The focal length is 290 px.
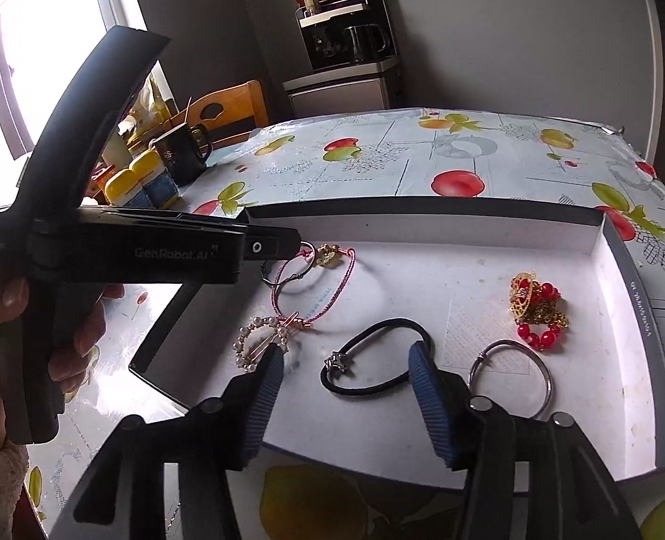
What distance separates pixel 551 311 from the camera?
0.134 metres

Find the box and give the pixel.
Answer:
(640, 295)

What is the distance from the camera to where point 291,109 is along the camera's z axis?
3.592 ft

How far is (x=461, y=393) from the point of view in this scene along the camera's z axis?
0.081 metres

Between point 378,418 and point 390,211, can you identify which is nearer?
point 378,418

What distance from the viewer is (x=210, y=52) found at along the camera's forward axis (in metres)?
0.938

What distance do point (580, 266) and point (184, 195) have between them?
0.566m

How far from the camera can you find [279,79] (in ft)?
4.178

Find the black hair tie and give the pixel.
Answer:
(375, 361)

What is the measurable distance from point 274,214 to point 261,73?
143.7 cm

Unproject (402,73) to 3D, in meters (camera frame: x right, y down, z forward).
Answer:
(0.304, -0.886, 1.059)

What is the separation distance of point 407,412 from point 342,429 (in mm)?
34

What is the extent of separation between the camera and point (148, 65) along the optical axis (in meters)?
0.075

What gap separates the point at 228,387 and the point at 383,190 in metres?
0.249

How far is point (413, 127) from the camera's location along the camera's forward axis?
411 millimetres

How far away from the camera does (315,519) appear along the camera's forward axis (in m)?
0.100

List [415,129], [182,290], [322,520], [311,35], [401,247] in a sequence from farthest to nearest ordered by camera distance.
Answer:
1. [311,35]
2. [415,129]
3. [401,247]
4. [182,290]
5. [322,520]

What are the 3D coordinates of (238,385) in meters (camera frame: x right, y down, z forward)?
(-0.032, 0.038, 0.088)

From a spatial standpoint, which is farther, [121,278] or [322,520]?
[322,520]
